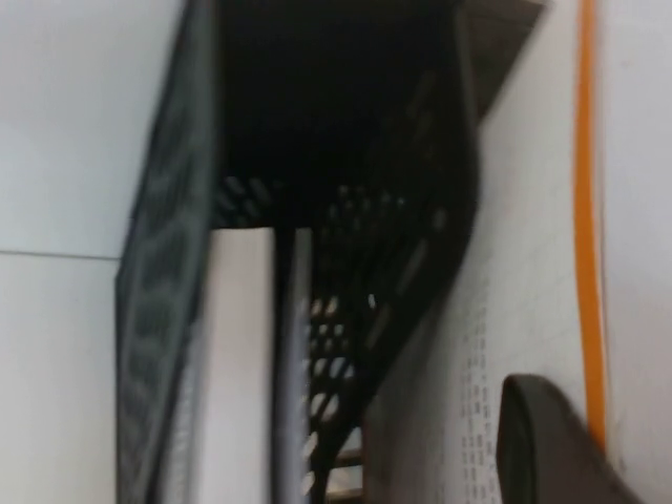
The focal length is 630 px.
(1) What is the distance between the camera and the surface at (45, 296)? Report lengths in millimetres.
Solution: About 419 mm from the camera.
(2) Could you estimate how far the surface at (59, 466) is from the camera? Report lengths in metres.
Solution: Somewhere near 0.382 m.
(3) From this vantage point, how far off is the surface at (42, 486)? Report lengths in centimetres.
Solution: The surface at (42, 486) sits about 37.5 cm away.
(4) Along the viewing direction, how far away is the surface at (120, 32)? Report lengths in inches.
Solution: Somewhere near 9.7 in.
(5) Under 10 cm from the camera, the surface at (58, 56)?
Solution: No.
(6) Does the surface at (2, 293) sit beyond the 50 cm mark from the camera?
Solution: No.
